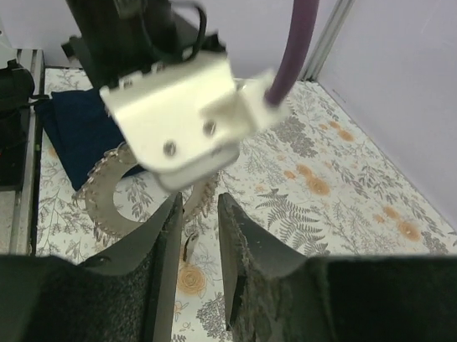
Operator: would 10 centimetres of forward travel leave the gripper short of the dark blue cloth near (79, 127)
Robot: yes
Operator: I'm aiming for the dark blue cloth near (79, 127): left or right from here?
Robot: left
